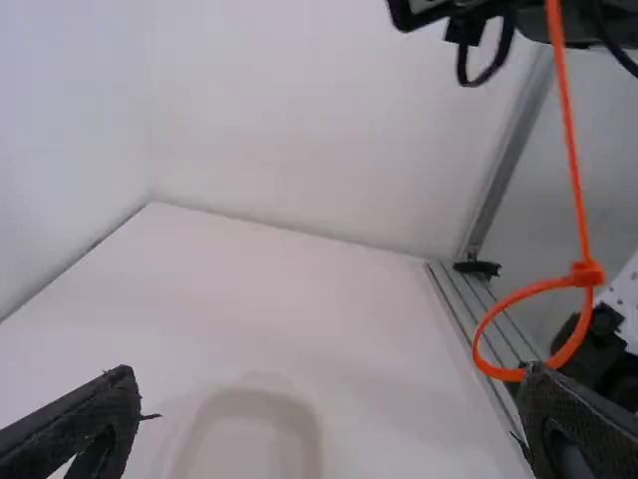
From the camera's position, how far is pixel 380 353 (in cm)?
61.0

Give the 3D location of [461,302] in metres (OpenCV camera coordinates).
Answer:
(0.265, 0.118, 0.772)

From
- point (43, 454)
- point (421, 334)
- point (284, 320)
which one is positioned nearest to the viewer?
point (43, 454)

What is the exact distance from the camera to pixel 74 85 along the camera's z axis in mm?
572

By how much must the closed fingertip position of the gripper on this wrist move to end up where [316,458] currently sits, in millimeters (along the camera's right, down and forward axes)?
(-12, 180, 291)

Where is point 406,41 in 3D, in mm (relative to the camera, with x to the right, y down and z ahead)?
(161, -414, 793)

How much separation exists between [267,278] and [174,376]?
0.286 meters

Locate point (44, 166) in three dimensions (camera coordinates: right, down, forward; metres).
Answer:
(-0.397, -0.108, 0.539)

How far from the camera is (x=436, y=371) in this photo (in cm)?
60.1

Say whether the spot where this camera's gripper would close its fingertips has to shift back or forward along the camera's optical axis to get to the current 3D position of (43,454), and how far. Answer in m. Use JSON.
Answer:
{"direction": "back", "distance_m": 0.031}

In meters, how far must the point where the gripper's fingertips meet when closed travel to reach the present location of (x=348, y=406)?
0.439

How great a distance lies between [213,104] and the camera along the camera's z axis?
84.3 centimetres

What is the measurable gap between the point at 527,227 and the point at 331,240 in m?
0.481

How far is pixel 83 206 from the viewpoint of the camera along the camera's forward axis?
65.8cm

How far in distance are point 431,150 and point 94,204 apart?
0.698 meters

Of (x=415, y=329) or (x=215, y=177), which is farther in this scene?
(x=215, y=177)

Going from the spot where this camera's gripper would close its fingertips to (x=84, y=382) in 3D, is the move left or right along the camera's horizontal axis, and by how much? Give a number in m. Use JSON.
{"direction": "left", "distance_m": 0.275}

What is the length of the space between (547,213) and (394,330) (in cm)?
53.5

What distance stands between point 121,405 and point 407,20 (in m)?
0.188

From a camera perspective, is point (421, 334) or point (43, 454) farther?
point (421, 334)

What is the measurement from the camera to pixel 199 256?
2.447ft

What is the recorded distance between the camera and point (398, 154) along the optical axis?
89.2 centimetres

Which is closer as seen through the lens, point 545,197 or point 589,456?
point 589,456

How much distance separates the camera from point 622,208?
922 mm

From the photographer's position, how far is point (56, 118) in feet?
1.788

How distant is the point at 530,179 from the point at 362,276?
455 millimetres

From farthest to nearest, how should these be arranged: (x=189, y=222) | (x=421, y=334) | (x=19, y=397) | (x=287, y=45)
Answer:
(x=189, y=222), (x=287, y=45), (x=421, y=334), (x=19, y=397)
